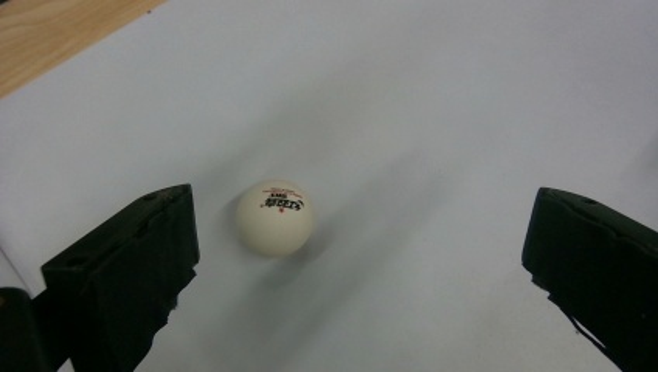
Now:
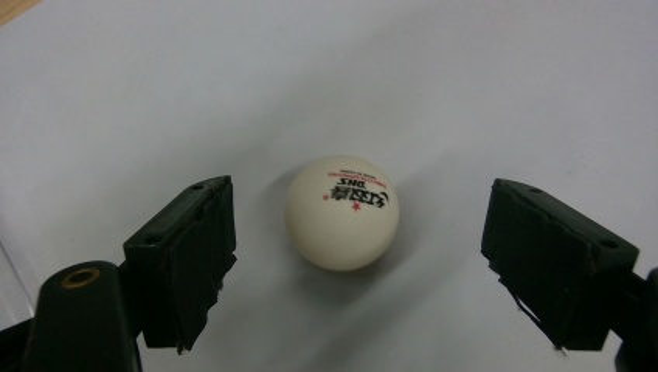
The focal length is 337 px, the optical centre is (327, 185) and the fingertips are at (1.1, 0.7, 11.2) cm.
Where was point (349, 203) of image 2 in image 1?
[277, 208]
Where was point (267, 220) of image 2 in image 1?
[225, 231]
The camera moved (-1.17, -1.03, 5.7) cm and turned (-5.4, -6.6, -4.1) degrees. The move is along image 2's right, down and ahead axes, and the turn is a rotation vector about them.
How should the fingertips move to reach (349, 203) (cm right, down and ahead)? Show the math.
Match in image 1: (277, 208)
Lens distortion: small
Corrected for the turn = (277, 208) rotated by (5.4, 6.6, 4.1) degrees = (316, 174)
Shift in x = 316 - 349 = -33 px
Pixels from centre = 316 - 327 = -11 px
Depth = (focal length * move right - pixels from centre * move ahead) / shift = (337 * (-1.17) - (-11) * 5.7) / (-33) = (-394.29 - (-62.7)) / (-33) = -331.59 / (-33) = 10.0 cm
Right of the camera = (x - centre x) * depth / focal length = (349 - 327) * 10.0 / 337 = 0.7 cm
Down from the camera = (y - centre y) * depth / focal length = (203 - 185) * 10.0 / 337 = 0.5 cm
Offset = (right, down, depth) - fingertips = (0.7, 0.5, 10.0) - (1.1, 0.7, 11.2) = (-0.4, -0.2, -1.2) cm
Between the fingers? yes
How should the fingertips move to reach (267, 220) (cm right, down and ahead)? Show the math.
Match in image 1: (225, 231)
Lens distortion: small
Corrected for the turn = (225, 231) rotated by (5.4, 6.6, 4.1) degrees = (265, 192)
Shift in y = 192 - 220 = -28 px
Pixels from centre = 192 - 185 = 7 px
Depth = (focal length * move down - pixels from centre * move ahead) / shift = (337 * (-1.03) - 7 * 5.7) / (-28) = (-347.11 - 39.9) / (-28) = -387.01 / (-28) = 13.8 cm
Right of the camera = (x - centre x) * depth / focal length = (267 - 327) * 13.8 / 337 = -2.5 cm
Down from the camera = (y - centre y) * depth / focal length = (220 - 185) * 13.8 / 337 = 1.4 cm
Offset = (right, down, depth) - fingertips = (-2.5, 1.4, 13.8) - (1.1, 0.7, 11.2) = (-3.6, 0.7, 2.6) cm
Between the fingers? no
